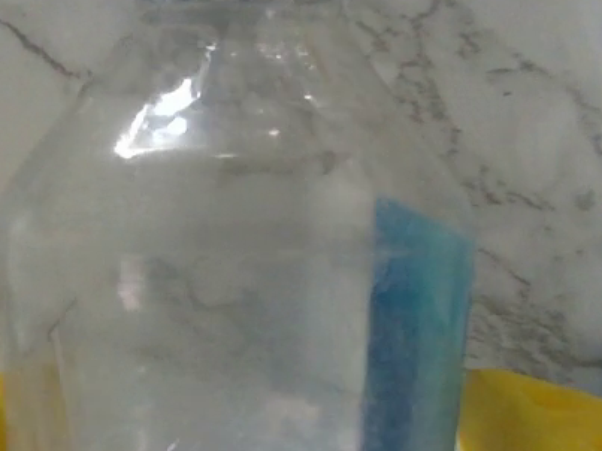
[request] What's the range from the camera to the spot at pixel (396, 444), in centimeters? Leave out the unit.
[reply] 7.2
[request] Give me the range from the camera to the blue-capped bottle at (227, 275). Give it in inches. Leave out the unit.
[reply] 2.6
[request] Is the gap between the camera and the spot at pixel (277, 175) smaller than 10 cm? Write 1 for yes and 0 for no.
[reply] 1
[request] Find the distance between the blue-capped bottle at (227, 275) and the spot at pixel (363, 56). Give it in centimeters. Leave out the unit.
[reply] 5.5
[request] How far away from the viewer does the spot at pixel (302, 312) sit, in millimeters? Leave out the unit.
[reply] 67
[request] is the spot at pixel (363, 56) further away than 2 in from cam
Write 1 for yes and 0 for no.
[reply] 1
